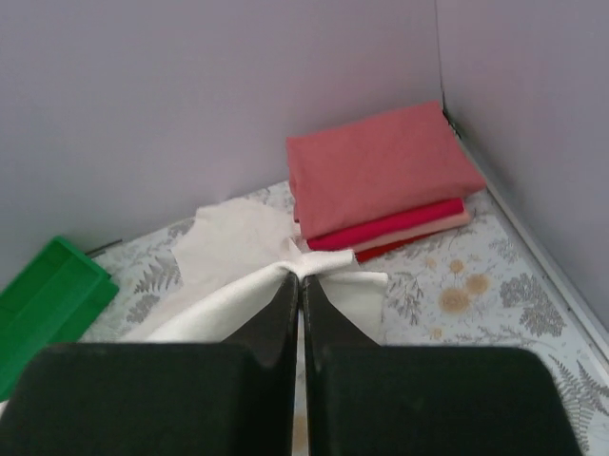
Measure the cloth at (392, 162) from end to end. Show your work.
Actual size: about 27.1 cm
Endpoints: (291, 190), (458, 145)
Size in pixels = sqrt((458 - 291)^2 + (190 - 145)^2) = 173 px
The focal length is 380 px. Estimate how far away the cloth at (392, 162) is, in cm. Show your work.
Depth = focal length * actual size / size in pixels = 380 * 27.1 / 173 = 59.5 cm
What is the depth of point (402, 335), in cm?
51.9
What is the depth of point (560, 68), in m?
0.372
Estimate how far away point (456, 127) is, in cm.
71.3
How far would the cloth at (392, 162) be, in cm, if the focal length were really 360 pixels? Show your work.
Depth = focal length * actual size / size in pixels = 360 * 27.1 / 173 = 56.4 cm
